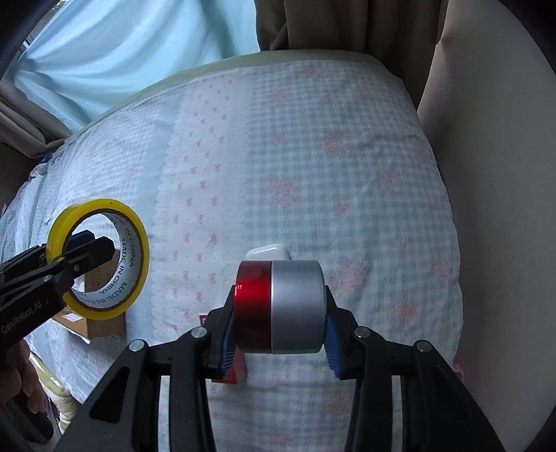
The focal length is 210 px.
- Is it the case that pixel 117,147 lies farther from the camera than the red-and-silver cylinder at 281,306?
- yep
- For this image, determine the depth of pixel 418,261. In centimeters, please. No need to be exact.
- approx. 25cm
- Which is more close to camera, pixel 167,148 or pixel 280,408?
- pixel 280,408
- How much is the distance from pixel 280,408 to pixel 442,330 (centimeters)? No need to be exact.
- approx. 26cm
